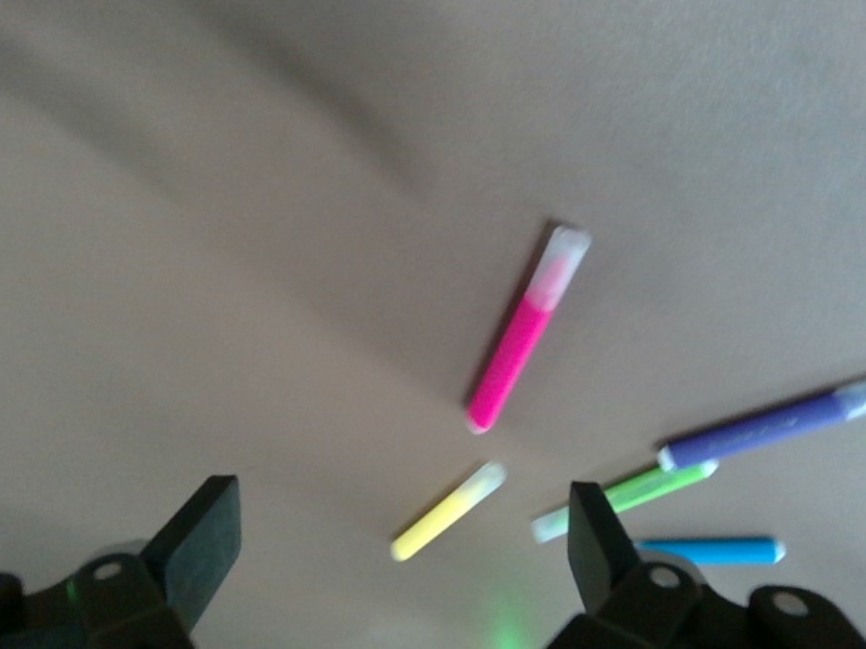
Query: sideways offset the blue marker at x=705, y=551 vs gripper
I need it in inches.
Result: Around 8 inches right.
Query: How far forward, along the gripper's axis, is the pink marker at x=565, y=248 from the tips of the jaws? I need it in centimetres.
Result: About 8 centimetres.
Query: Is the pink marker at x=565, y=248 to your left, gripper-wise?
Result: No
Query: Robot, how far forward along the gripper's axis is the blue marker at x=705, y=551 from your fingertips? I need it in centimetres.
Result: I'd say 24 centimetres.
